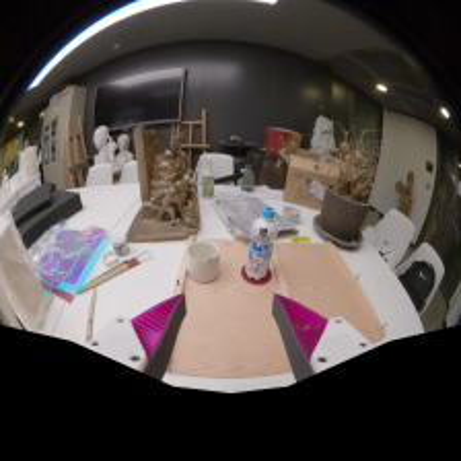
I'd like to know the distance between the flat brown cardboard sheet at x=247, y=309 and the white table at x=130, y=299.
Approx. 30.1 cm.
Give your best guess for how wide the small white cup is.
Approx. 7.8 cm.
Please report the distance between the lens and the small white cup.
Approx. 43.1 cm.
